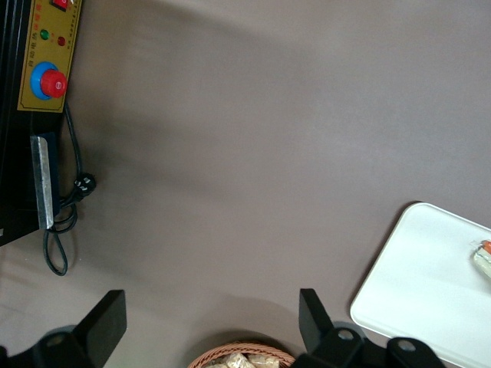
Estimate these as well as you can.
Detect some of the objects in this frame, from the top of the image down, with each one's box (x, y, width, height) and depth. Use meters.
black machine: [0, 0, 96, 276]; 0.387 m
black power cord: [43, 102, 54, 174]; 0.500 m
white tray: [351, 203, 140, 165]; 0.526 m
black machine: [0, 289, 444, 79]; 0.104 m
brown wicker basket: [188, 342, 107, 26]; 0.530 m

